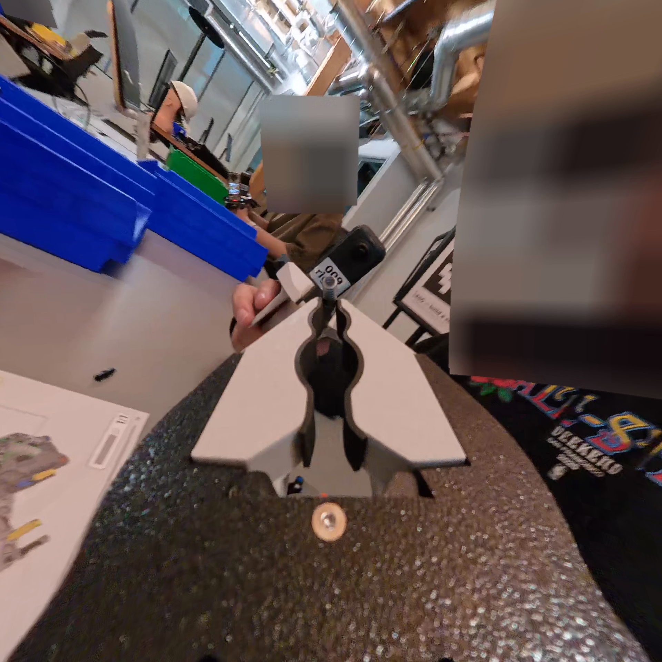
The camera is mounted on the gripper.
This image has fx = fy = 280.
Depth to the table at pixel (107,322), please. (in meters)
It's about 0.275 meters away.
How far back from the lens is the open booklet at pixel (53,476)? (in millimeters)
Depth: 154 millimeters.
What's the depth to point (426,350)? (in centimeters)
About 45.1 centimeters from the camera.
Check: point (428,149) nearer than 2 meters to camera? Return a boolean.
false
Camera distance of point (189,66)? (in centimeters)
Estimated at 310.6 centimeters.
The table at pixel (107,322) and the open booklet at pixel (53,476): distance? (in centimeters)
Looks like 16.5 centimeters.
